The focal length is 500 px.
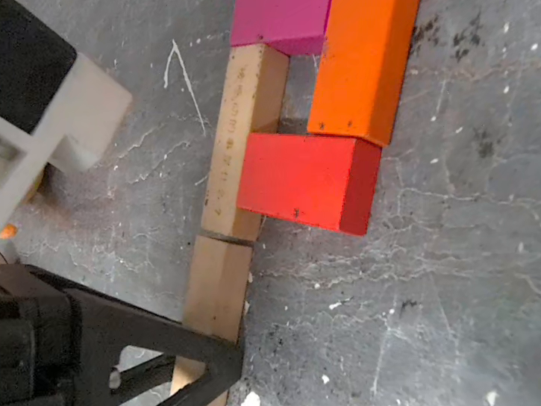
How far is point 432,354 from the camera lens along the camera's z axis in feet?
0.490

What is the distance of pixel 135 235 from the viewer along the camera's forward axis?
0.321m

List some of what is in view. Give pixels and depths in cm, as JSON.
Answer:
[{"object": "magenta block", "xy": [283, 2], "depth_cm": 21.5}]

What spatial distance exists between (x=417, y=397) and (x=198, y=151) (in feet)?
0.563

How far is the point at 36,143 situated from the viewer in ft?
0.555

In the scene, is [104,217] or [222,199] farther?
[104,217]

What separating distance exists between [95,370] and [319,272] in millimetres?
84

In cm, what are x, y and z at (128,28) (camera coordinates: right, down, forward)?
(-8.7, -10.2, 36.7)

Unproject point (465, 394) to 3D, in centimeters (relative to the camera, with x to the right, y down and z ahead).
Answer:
(5.9, 5.4, 13.8)

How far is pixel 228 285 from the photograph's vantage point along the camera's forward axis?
0.221 metres

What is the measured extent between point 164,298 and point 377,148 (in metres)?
0.158

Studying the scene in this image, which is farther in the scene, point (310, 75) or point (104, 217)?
point (104, 217)

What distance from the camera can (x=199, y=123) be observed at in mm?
281

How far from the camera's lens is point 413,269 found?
0.528 feet

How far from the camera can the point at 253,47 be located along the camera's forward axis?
0.748 feet

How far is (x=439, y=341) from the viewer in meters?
0.148

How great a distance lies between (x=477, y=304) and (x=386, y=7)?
9.5cm

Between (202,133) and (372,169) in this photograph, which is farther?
(202,133)
